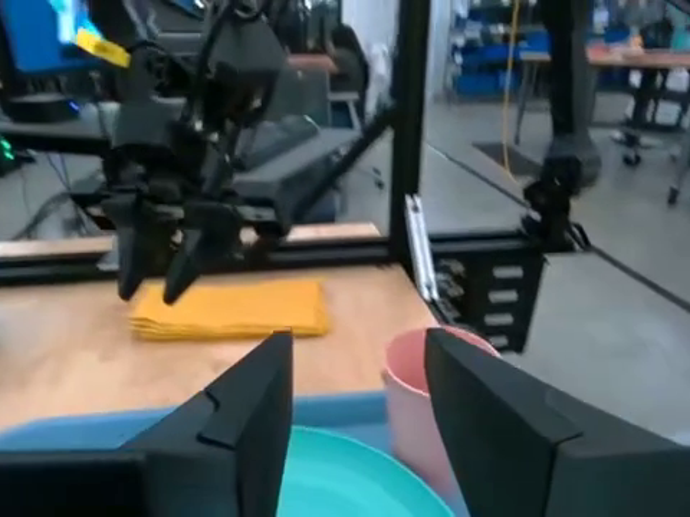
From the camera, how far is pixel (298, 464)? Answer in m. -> 0.356 metres
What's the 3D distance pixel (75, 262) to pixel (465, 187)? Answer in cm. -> 390.8 centimetres
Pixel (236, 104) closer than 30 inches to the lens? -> yes
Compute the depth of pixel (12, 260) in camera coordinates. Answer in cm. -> 67.4 centimetres
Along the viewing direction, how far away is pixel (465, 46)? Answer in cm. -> 589.5 centimetres
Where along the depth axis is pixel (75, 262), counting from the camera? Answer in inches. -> 26.5 inches
